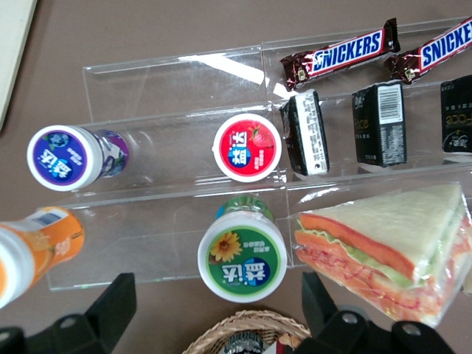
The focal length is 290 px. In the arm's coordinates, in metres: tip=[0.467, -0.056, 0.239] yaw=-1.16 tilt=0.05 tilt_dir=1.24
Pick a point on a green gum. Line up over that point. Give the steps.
Green gum: pixel (242, 256)
Spot straight below the gripper: (224, 261)
Offset right in the image: about 0.010 m
Offset up in the image: about 0.003 m
Image right, in the arm's axes = (cos(yaw), sin(yaw)) = (cos(-1.16), sin(-1.16)) = (0.399, -0.917)
Image up, in the arm's axes = (-sin(yaw), cos(yaw)) = (0.917, 0.399)
Move = offset right * image right + offset up * image up = 0.010 * (0.399, -0.917) + 0.003 * (0.917, 0.399) = (0.007, -0.008) m
Target = tip + move = (0.467, -0.056) + (0.007, -0.008) = (0.474, -0.064) m
Distance to move = sqrt(0.007^2 + (-0.008)^2) = 0.011 m
Already lined up (within 0.02 m)? 0.011 < 0.02, so yes
